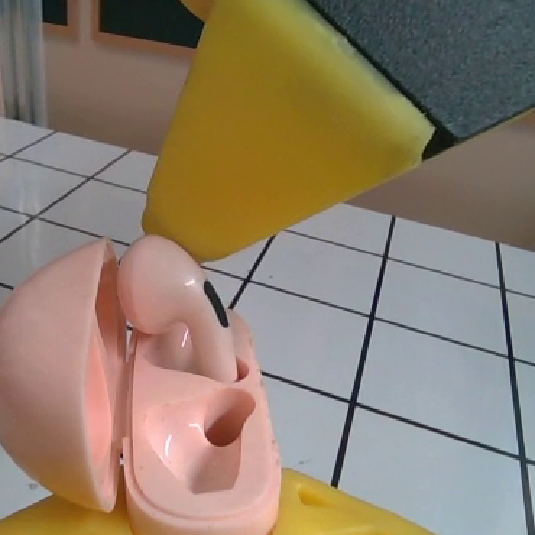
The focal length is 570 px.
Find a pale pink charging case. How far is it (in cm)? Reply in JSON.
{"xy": [73, 405], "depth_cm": 6.2}
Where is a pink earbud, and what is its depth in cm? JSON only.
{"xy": [168, 297], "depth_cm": 8.4}
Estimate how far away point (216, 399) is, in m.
0.084
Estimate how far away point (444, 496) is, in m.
0.305
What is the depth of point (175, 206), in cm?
8.8
